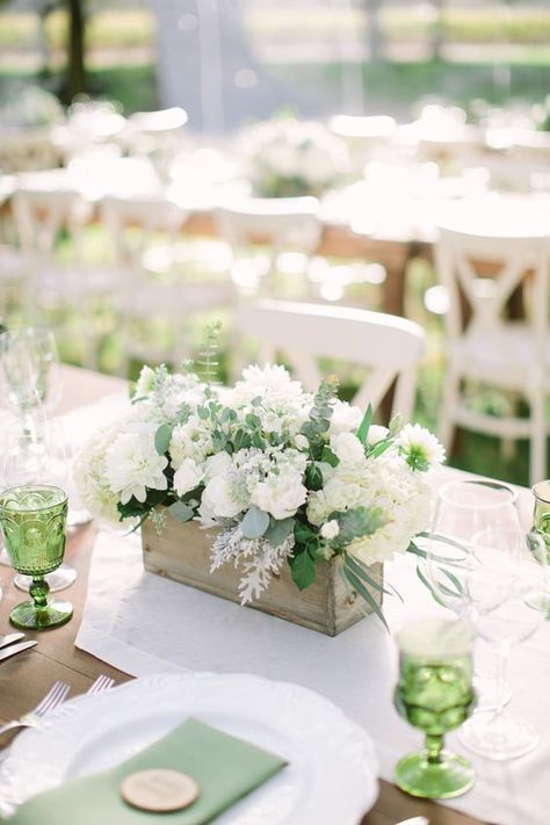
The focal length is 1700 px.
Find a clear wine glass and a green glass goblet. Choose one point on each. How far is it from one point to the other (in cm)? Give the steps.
Clear wine glass: at (454, 554), depth ≈ 160.0 cm
Green glass goblet: at (434, 704), depth ≈ 146.0 cm
Gap in the image plane ≈ 12.2 cm
Depth gap = 160.0 - 146.0 = 14.0 cm
Distance = √(gap in the image plane² + depth gap²) = √(12.2² + 14.0²) = 18.6 cm
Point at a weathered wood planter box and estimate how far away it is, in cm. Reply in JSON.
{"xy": [279, 594], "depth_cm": 177.7}
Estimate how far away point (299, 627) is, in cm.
176.6
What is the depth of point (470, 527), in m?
1.622
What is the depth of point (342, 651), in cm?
171.7
